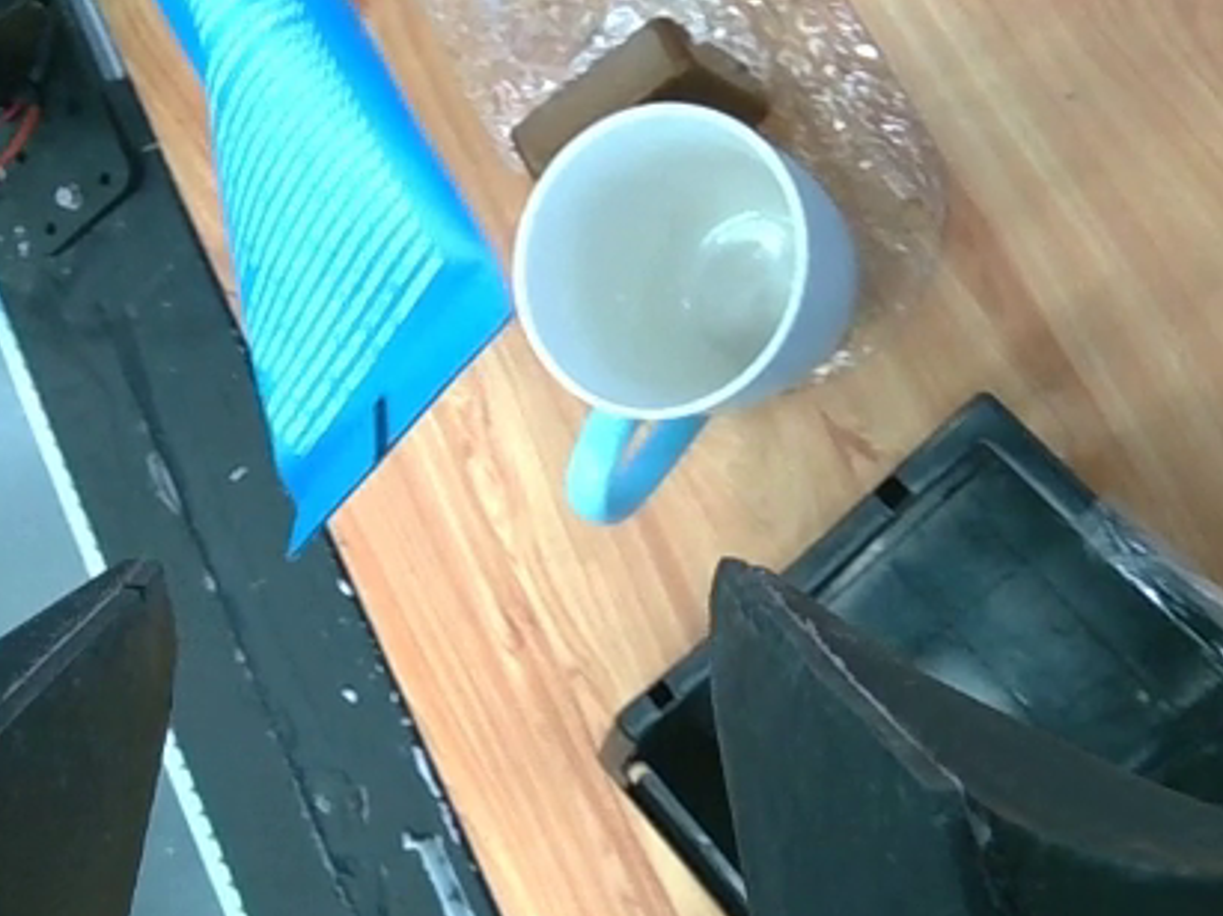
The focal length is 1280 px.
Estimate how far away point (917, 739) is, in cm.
9.0
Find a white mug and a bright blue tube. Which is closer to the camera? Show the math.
White mug: at (688, 257), depth ~ 42.2 cm
Bright blue tube: at (373, 292), depth ~ 12.7 cm
Comparison: 12.7 < 42.2
Answer: bright blue tube
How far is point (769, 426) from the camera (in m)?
0.432
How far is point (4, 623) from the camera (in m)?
0.629
